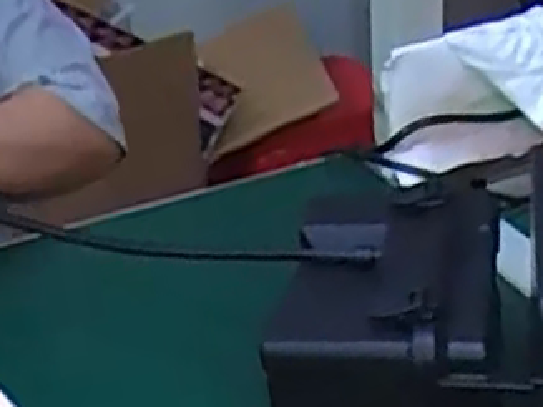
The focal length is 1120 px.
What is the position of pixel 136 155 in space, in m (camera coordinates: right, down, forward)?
(-0.129, -0.046, 1.070)

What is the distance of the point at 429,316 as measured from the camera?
0.522 meters

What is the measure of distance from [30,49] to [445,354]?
22.42 inches

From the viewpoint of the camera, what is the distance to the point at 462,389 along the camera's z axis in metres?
0.514

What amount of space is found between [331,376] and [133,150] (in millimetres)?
571

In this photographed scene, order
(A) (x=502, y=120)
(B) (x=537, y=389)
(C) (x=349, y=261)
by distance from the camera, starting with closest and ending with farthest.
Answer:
(B) (x=537, y=389) → (C) (x=349, y=261) → (A) (x=502, y=120)

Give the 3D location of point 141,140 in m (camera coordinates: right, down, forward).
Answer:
(-0.123, -0.060, 1.064)

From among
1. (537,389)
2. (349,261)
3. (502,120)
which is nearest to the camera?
(537,389)

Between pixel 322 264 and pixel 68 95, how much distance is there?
433 mm

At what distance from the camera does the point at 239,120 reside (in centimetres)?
168.4

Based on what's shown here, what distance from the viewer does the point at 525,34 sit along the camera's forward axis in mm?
841

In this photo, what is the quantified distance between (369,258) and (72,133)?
1.408 feet

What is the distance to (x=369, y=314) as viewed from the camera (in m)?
0.538

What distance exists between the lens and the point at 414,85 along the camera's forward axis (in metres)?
0.849

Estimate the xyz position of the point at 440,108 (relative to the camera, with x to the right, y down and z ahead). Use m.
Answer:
(0.129, -0.072, 0.860)

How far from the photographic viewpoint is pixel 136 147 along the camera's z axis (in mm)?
1067

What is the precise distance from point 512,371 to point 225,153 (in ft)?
3.999

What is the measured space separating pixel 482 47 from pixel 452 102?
5.0 cm

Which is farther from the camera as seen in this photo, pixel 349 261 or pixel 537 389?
pixel 349 261

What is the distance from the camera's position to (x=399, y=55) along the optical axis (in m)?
0.829

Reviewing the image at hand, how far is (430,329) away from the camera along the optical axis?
51.8 centimetres
